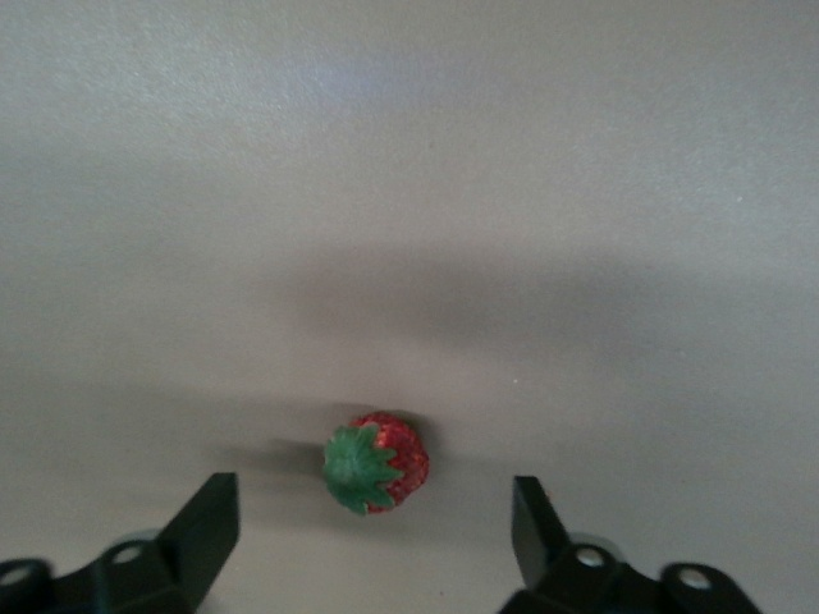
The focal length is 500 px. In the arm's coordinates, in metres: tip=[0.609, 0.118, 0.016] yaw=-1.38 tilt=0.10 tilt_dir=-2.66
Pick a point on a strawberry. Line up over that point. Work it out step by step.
Strawberry: pixel (376, 461)
Going straight down, the gripper lands at: (380, 489)
Error right in the picture ≈ -0.001 m
Error up in the picture ≈ 0.012 m
Picture right, in the arm's axes = (cos(yaw), sin(yaw)) = (cos(-1.38), sin(-1.38)) = (0.190, -0.982)
Picture up, in the arm's axes = (-sin(yaw), cos(yaw)) = (0.982, 0.190)
Move = error right · picture right + error up · picture up = -0.001 · (0.190, -0.982) + 0.012 · (0.982, 0.190) = (0.012, 0.003) m
New position = tip + move = (0.609, 0.118) + (0.012, 0.003) = (0.621, 0.121) m
Distance to move = √(0.012² + 0.003²) = 0.012 m
Lined up before the move (within 0.02 m)? 0.012 < 0.02, so yes
